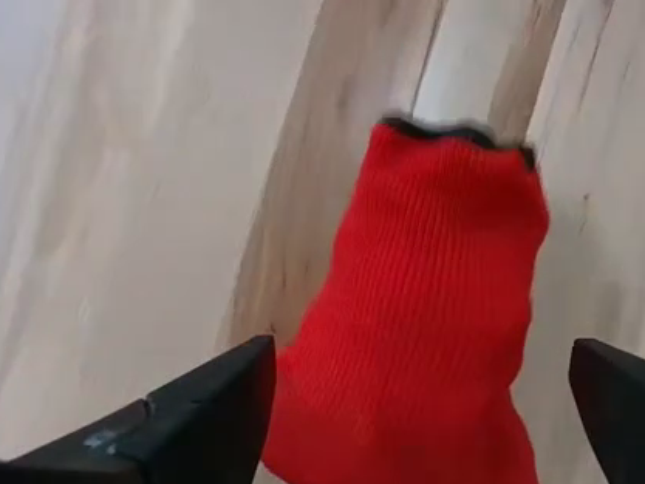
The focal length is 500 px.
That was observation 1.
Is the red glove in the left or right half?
Right.
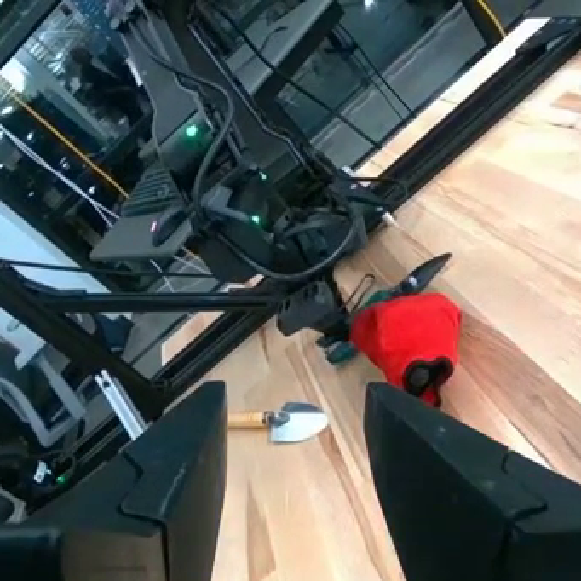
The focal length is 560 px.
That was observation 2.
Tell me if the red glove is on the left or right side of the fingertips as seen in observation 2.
Right.
